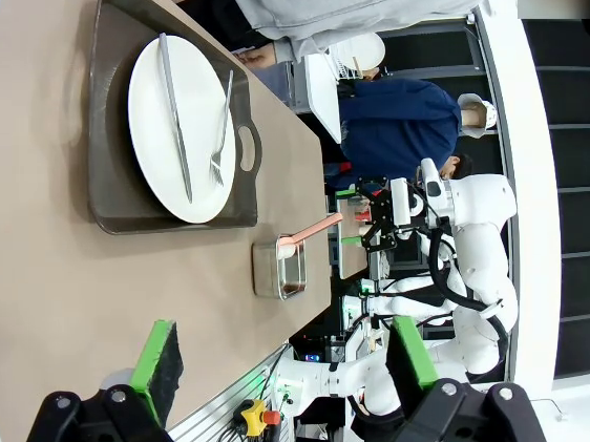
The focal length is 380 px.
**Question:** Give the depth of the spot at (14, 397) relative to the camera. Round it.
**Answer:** approx. 23 centimeters

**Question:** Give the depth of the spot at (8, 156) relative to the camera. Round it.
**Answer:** approx. 25 centimeters

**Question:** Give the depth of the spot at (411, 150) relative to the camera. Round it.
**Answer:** approx. 193 centimeters

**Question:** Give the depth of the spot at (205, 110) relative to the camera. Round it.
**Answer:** approx. 54 centimeters

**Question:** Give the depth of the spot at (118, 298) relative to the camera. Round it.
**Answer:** approx. 37 centimeters

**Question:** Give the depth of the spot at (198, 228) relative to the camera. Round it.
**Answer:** approx. 51 centimeters

